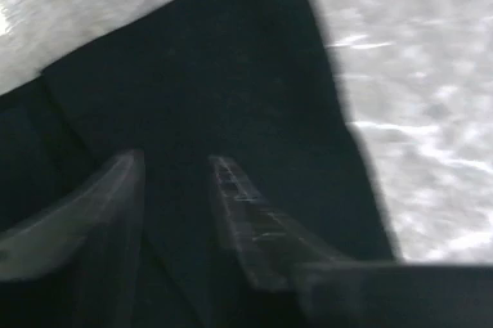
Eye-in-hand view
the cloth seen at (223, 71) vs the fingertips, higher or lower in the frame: higher
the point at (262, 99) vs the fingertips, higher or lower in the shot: higher
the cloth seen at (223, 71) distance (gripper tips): 8.8 cm
